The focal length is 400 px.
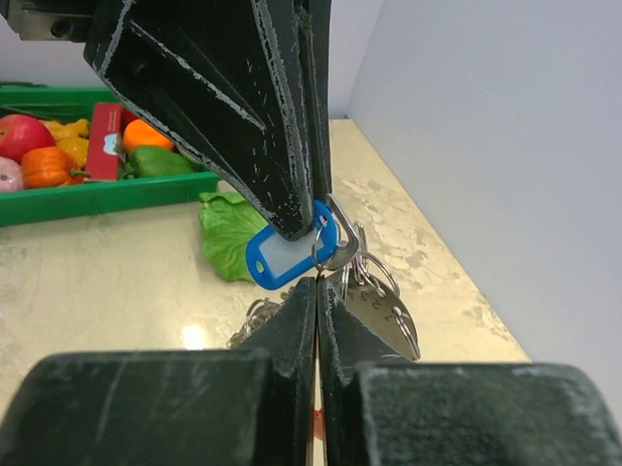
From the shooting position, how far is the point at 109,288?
0.498 m

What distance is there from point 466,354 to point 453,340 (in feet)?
0.080

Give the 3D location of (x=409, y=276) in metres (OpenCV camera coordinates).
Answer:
(0.157, 0.070, 0.625)

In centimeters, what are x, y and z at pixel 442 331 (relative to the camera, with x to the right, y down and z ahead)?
(19.2, 14.4, 56.7)

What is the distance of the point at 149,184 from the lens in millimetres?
550

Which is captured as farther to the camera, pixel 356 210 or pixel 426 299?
pixel 356 210

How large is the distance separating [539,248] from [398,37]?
46.4 centimetres

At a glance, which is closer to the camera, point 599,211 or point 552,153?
point 599,211

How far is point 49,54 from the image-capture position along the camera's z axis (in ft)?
2.036

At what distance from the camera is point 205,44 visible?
116 millimetres

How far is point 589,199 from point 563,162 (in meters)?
0.058

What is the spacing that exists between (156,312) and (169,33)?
43.2 cm

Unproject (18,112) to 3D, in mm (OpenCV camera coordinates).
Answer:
(-454, -187, 621)

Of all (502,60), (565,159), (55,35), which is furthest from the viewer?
(502,60)

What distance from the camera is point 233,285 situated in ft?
1.774

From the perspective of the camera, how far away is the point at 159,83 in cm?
12.9

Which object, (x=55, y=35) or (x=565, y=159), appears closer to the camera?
(x=55, y=35)

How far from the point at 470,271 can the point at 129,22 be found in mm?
644

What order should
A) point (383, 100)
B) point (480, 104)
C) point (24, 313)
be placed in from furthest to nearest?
point (383, 100) → point (480, 104) → point (24, 313)

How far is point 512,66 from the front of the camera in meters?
0.541

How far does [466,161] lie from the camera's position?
0.635 metres

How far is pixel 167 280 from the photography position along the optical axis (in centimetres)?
52.4

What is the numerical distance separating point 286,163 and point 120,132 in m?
0.601
